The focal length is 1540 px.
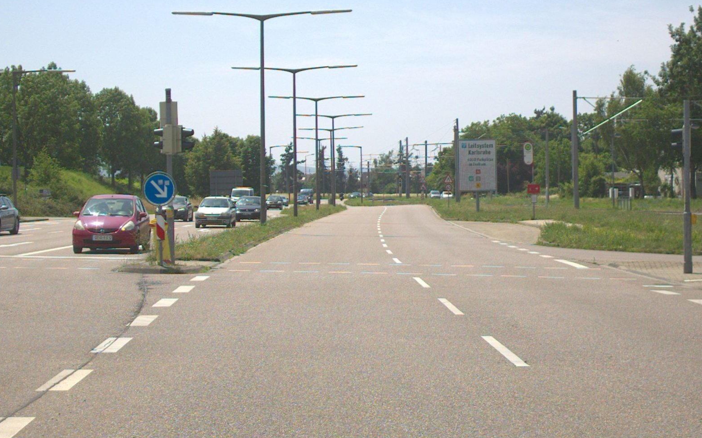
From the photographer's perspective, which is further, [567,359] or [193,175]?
[193,175]

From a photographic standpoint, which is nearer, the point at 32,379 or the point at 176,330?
the point at 32,379

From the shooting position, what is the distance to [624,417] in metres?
10.7

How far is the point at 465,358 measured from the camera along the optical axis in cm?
1447

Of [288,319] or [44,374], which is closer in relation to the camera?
[44,374]

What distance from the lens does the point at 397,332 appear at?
56.5 feet

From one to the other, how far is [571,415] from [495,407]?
21.9 inches

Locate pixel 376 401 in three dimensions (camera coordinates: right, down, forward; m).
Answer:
(0.19, 1.35, 11.45)

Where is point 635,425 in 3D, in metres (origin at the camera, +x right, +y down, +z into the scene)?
(1.89, 1.36, 10.25)

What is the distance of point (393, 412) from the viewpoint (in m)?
10.8

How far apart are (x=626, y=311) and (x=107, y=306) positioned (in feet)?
22.7

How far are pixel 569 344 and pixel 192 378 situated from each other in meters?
4.68

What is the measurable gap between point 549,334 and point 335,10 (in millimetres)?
47199

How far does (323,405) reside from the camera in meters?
11.2

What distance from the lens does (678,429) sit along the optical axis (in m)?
10.1

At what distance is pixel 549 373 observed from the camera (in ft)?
43.3

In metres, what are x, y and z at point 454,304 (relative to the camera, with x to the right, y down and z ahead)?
(1.42, 1.16, 21.07)

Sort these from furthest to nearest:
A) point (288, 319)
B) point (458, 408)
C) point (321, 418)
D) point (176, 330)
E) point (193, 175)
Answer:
point (193, 175), point (288, 319), point (176, 330), point (458, 408), point (321, 418)

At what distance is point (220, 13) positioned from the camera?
6341cm

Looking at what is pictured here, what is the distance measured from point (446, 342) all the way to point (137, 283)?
10.8 meters

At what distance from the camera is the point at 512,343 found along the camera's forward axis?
15.9 metres

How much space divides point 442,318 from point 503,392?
286 inches

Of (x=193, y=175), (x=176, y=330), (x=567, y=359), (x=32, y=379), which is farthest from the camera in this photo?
(x=193, y=175)
